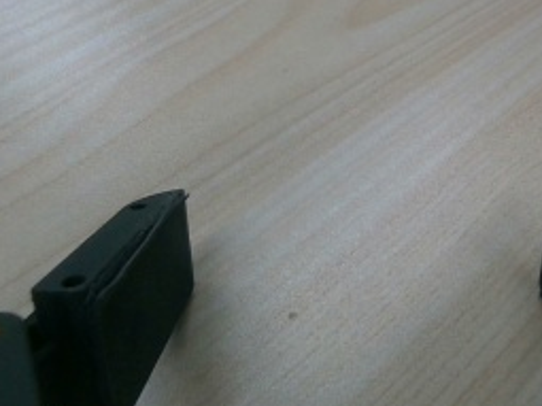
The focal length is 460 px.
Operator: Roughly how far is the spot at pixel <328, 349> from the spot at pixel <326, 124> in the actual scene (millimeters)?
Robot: 59 mm
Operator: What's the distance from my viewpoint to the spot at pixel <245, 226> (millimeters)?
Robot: 113 mm
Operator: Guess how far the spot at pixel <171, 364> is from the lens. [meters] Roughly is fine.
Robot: 0.10 m
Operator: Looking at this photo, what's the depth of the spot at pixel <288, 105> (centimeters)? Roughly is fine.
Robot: 13 cm
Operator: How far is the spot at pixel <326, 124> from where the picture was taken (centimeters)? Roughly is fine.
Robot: 12 cm
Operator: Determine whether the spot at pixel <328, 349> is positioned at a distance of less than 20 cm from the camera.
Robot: yes
